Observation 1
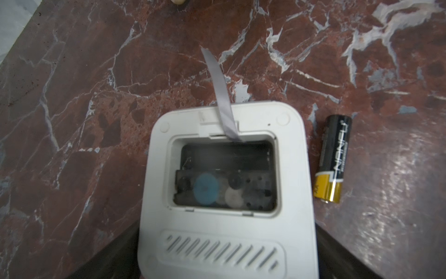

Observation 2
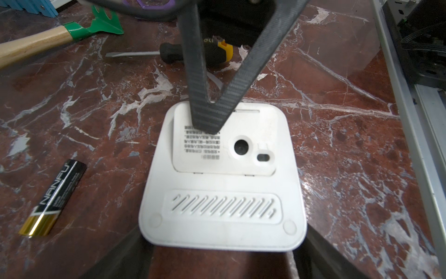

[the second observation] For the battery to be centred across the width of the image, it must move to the right.
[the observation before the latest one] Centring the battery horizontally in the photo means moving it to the left.
